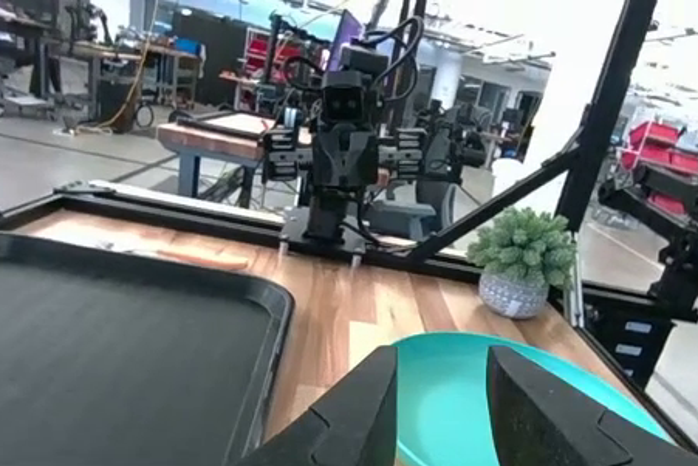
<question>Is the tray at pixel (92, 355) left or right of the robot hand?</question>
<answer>left</answer>
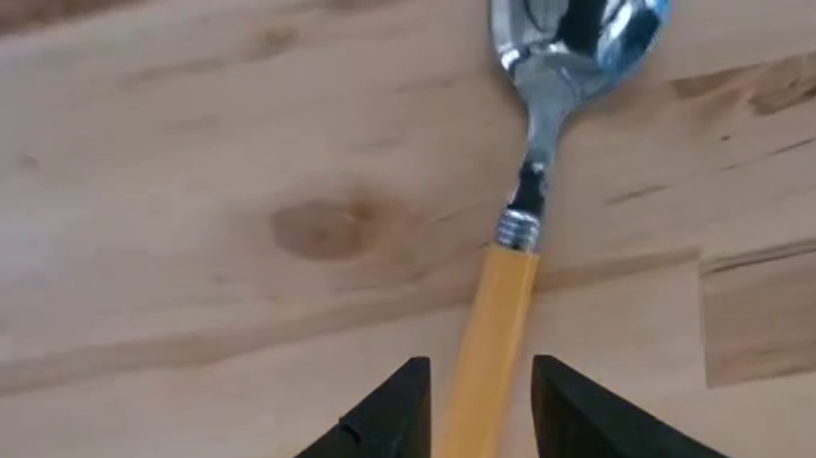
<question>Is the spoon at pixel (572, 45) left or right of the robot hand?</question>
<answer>right</answer>
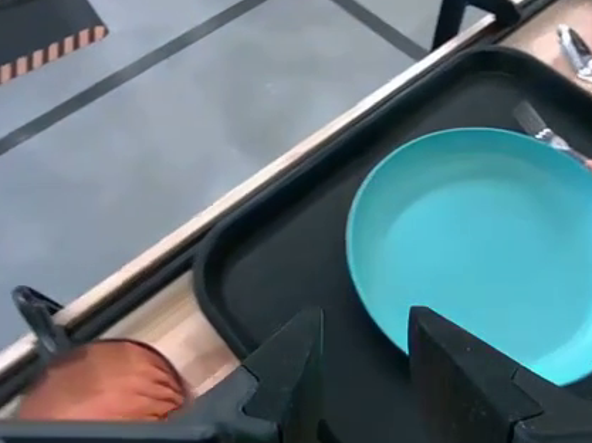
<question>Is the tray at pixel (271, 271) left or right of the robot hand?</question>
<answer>left</answer>
